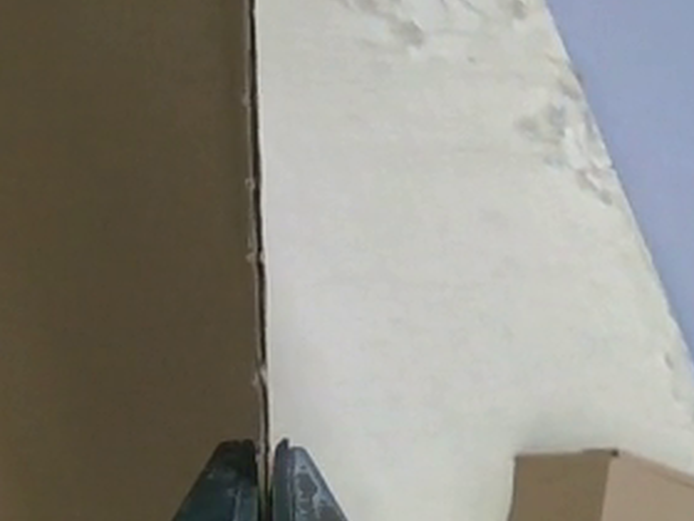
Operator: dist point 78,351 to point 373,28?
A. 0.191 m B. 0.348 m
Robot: B.
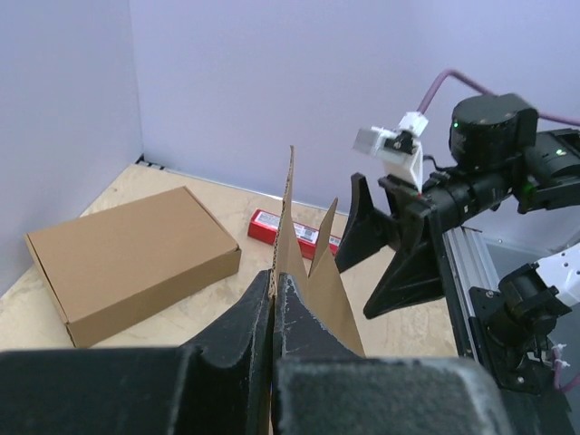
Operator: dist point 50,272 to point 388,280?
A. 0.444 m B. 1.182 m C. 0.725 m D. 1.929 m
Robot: A.
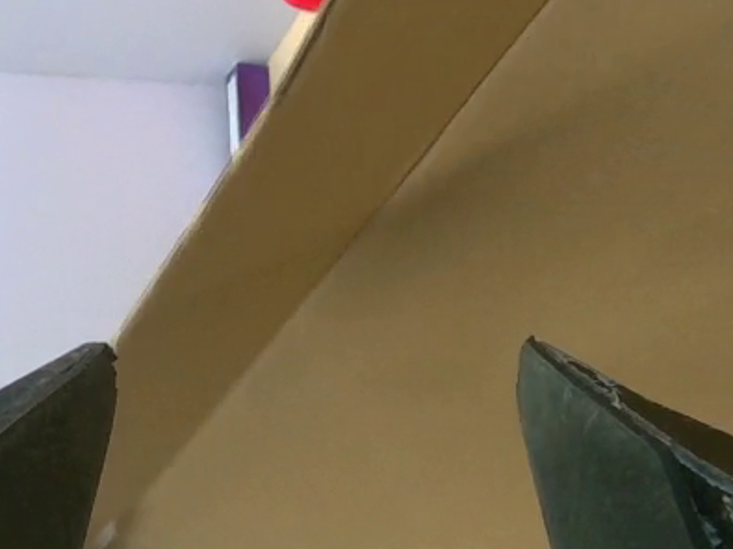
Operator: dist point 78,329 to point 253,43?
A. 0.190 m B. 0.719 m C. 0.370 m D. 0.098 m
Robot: C.
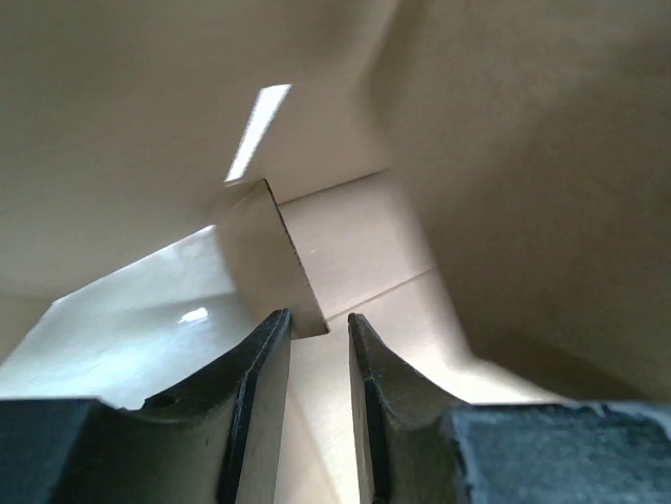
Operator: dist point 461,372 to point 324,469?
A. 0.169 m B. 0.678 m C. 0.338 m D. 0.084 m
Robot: D.
